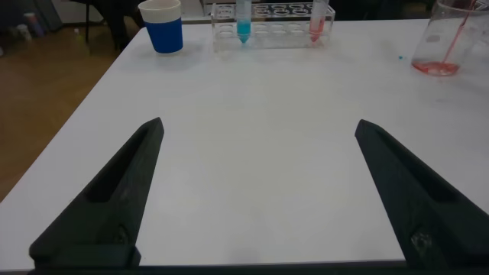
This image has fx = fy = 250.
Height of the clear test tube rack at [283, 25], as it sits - 2.5 in
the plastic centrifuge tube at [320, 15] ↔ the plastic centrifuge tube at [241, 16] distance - 6.0 in
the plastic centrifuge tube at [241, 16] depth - 18.6 in
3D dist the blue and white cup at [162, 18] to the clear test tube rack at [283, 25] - 9.4 in
